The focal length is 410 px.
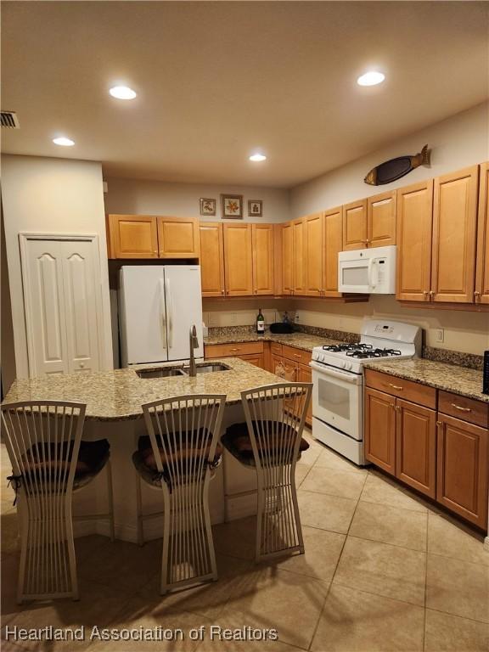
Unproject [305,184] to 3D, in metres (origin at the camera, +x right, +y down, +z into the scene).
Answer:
(0.76, -1.78, 5.17)

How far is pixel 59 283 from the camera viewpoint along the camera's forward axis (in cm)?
392

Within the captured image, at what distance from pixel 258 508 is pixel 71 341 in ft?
8.62

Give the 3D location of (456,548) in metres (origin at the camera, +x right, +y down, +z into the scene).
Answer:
(1.25, 1.31, 2.42)

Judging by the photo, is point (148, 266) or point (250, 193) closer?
point (148, 266)

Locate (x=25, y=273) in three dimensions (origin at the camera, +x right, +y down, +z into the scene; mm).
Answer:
(-2016, -481, 3783)

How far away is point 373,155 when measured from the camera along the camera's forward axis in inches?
156

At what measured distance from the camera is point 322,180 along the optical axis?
15.8ft

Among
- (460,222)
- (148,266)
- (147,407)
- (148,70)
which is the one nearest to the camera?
(147,407)

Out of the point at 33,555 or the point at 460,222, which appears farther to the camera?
the point at 460,222

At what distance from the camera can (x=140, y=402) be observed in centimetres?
224

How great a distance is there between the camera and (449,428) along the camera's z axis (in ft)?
8.61

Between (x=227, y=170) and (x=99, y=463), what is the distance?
3.37 m

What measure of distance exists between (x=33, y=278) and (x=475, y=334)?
380cm

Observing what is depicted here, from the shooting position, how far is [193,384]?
258 centimetres

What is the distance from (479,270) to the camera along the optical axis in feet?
8.82

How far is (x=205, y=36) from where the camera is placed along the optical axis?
1995 millimetres

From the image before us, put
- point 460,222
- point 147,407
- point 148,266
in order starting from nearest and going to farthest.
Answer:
point 147,407
point 460,222
point 148,266

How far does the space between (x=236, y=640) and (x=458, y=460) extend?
1.67 meters

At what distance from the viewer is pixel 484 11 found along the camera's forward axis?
1862mm

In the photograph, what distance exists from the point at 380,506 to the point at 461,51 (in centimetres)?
284

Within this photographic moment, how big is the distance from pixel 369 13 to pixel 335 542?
2.81m

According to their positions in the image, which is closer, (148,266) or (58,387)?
(58,387)
